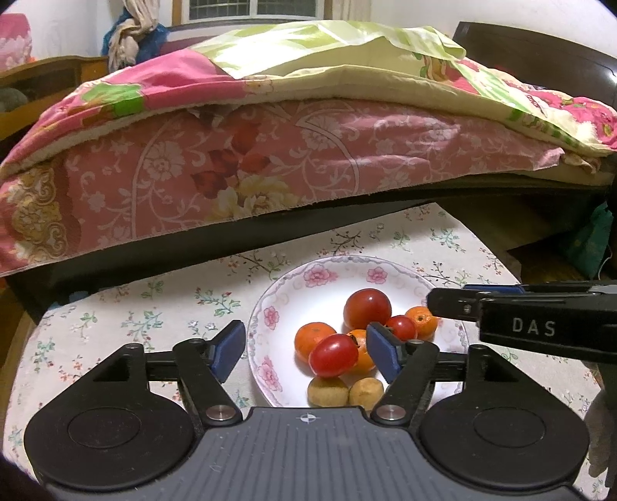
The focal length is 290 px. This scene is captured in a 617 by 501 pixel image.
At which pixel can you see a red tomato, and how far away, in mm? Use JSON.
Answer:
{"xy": [333, 355], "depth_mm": 190}

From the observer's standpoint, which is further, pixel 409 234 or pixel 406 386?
pixel 409 234

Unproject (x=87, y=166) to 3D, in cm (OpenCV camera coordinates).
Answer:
(-23.1, -9.6, 22.7)

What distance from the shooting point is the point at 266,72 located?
24.4cm

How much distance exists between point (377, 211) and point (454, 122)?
17.7 centimetres

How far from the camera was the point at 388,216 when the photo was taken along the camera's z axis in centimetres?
35.9

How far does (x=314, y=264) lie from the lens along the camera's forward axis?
28.1 cm

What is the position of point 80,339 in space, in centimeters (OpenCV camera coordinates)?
(-23.6, 8.5, 22.2)

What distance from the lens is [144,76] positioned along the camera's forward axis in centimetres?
21.9

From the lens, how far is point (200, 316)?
268mm

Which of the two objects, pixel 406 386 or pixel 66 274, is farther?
pixel 66 274

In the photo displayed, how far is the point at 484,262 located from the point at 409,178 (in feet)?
0.502

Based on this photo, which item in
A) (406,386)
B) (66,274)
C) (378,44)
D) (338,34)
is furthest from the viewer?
(378,44)

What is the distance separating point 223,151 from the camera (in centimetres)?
26.5

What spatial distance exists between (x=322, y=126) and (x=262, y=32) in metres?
0.188

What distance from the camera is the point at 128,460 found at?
3.8 centimetres

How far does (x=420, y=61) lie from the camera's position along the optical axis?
417mm

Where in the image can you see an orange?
[314, 339]

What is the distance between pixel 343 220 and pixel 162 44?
258.8 cm

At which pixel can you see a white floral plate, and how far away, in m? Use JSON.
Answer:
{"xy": [278, 304], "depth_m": 0.254}
